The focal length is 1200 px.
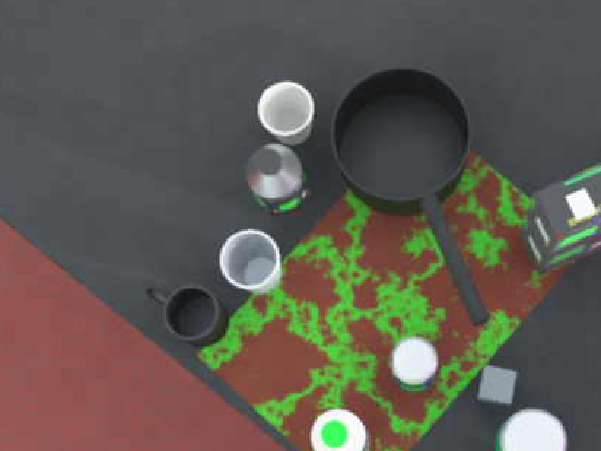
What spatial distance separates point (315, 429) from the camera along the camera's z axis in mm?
1342

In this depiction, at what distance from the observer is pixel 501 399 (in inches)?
55.82

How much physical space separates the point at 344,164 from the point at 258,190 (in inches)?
6.12

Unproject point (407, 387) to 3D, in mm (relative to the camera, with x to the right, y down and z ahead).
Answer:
(125, 190, 1403)

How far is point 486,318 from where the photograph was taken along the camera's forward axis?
136.1cm

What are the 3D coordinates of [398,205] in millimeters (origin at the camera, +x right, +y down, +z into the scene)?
(119, -25, 1450)

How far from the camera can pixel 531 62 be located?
1.545 meters

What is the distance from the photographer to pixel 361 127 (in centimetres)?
154.4

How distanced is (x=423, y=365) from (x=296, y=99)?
392mm

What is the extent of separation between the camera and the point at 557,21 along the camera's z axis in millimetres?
1553

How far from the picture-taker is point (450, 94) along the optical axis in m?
1.469

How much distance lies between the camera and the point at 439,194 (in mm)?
1455

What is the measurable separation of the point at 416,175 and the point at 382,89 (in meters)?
0.118
